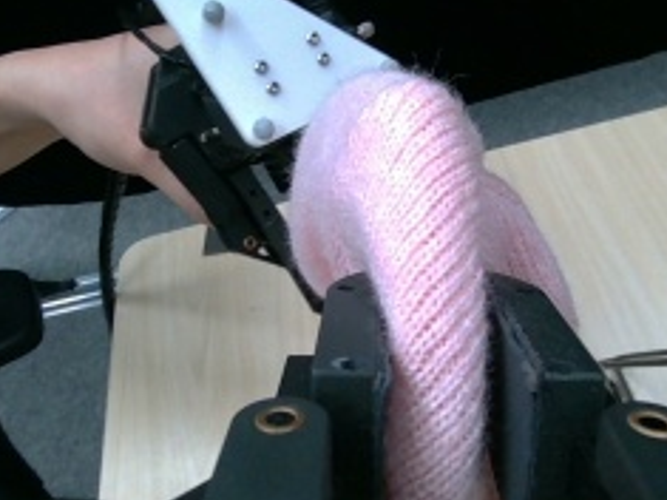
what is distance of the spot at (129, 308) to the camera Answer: About 47.9 centimeters.
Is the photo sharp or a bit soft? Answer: A bit soft
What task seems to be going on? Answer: A gripper is holding up a pink knitted item above a table, perhaps to handle or fold it.
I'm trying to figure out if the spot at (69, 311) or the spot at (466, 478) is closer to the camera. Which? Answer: The spot at (466, 478).
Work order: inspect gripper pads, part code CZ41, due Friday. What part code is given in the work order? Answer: CZ41
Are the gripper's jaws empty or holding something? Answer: Holding something
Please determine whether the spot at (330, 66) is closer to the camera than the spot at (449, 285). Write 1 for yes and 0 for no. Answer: 0
